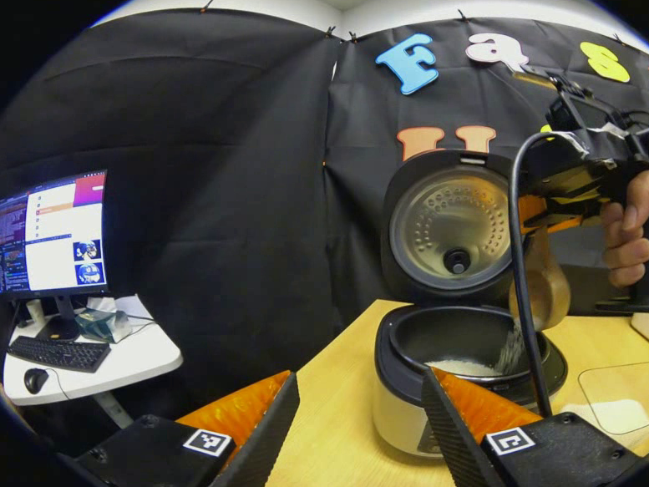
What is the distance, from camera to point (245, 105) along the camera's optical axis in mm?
752

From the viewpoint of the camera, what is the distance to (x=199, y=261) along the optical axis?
747 mm

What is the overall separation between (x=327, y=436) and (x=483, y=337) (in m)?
0.271

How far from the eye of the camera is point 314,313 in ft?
3.134

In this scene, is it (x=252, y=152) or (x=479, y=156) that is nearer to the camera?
(x=479, y=156)

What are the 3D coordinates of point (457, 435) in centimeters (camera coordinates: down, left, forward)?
(8.2, -4.6, 6.4)

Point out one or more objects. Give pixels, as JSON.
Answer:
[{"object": "side desk", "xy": [136, 357]}, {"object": "rice cooker", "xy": [418, 412]}, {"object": "clear container", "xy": [618, 392]}, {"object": "wooden spoon", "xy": [540, 291]}]

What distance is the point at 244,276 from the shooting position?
0.823 meters

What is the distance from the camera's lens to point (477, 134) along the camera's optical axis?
630mm

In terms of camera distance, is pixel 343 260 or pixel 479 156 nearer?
pixel 479 156

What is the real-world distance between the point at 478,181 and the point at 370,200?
0.575 metres

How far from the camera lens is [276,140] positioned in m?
0.835

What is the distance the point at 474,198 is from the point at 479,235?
6.1cm

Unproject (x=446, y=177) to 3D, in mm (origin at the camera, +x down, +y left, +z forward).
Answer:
(-92, -141, 282)

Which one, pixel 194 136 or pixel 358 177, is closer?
pixel 194 136

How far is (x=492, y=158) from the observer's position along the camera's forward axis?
0.798 feet

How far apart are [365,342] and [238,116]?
837 mm

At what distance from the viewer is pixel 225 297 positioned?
2.615ft
